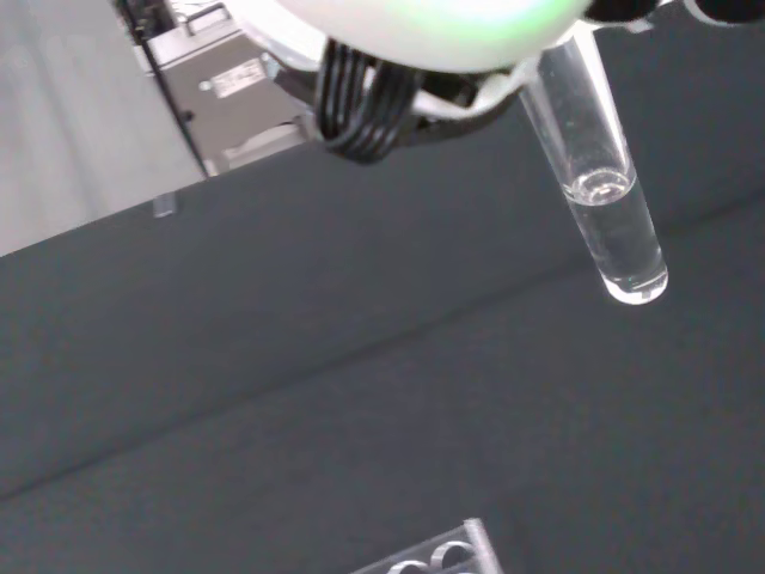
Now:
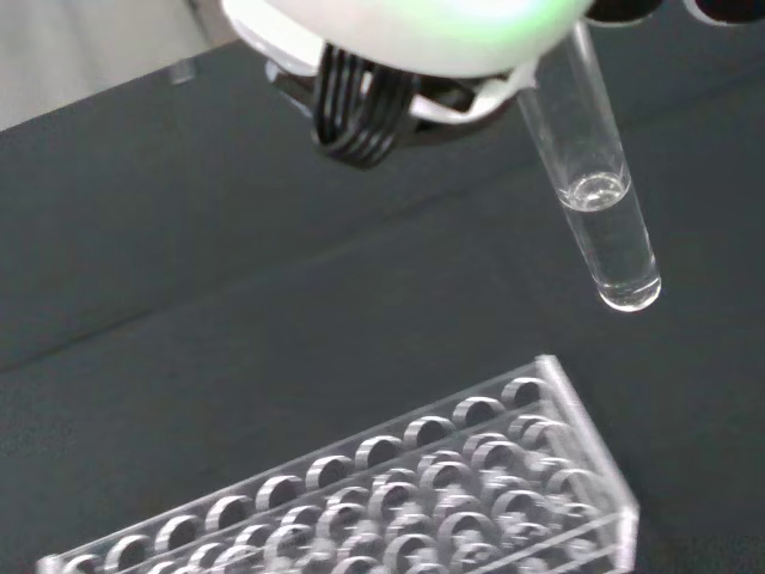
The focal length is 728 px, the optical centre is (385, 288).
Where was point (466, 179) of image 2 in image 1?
[418, 324]
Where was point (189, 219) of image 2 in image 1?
[159, 355]
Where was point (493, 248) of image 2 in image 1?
[439, 394]
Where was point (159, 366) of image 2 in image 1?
[118, 507]
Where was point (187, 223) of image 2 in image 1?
[156, 358]
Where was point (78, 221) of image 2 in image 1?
[54, 354]
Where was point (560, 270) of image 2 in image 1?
[499, 419]
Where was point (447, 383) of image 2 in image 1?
[389, 533]
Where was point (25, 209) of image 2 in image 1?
[6, 340]
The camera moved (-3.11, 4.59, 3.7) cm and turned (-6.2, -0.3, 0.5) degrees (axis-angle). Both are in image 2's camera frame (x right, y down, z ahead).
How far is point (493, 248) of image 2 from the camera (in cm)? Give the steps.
Match in image 1: (439, 394)
Lens distortion: small
With the camera's turn undone = (439, 394) rotated by (6.2, 0.3, -0.5) degrees = (443, 314)
Shift in y = 314 − 248 = 66 px
Pixels from centre = 314 − 288 = 26 px
Depth = (focal length × move down − pixels from centre × move ahead) / shift = (728 × 4.59 − 26 × 3.7) / 66 = (3341.52 − 96.2) / 66 = 3245.32 / 66 = 49.2 cm
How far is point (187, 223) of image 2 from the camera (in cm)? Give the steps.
Match in image 1: (156, 358)
Lens distortion: small
With the camera's turn undone = (156, 358) rotated by (6.2, 0.3, -0.5) degrees = (162, 281)
Shift in y = 281 − 223 = 58 px
Pixels from centre = 281 − 288 = -7 px
Depth = (focal length × move down − pixels from centre × move ahead) / shift = (728 × 4.59 − (-7) × 3.7) / 58 = (3341.52 − (-25.9)) / 58 = 3367.42 / 58 = 58.1 cm
